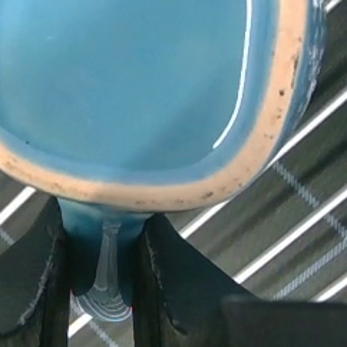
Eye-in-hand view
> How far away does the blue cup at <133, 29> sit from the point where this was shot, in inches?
3.5
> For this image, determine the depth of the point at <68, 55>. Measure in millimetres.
91
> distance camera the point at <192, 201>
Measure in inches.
3.7
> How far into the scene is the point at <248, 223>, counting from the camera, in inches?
9.4
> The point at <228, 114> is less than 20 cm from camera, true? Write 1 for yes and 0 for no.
1
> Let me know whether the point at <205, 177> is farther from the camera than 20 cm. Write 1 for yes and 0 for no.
0
